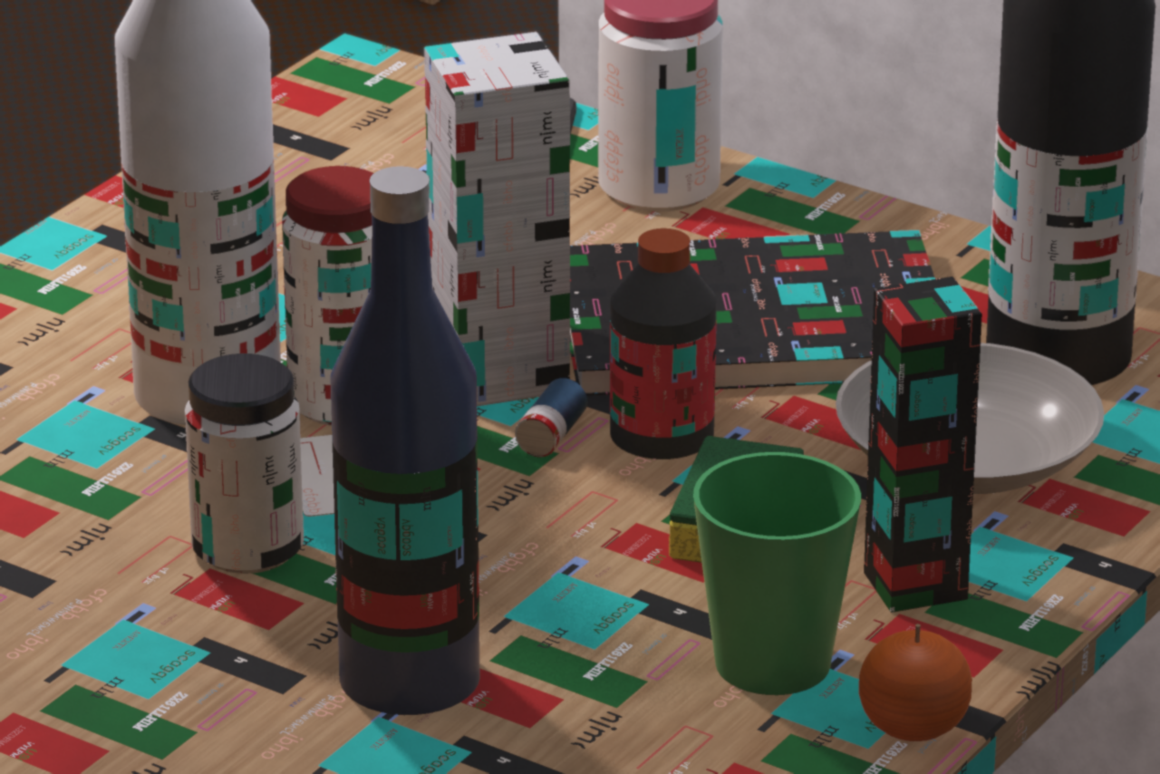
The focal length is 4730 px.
How far does the battery at 551,417 lie from the point of view of this shot? Reply in plain English.

Maybe 9.0 ft.

Find the depth of the point at 1094,412. Reply in plain English.

Estimated at 9.0 ft.

The point at 590,24 nearer to the lens than the box at 922,442? Write 1 for yes and 0 for no.

0

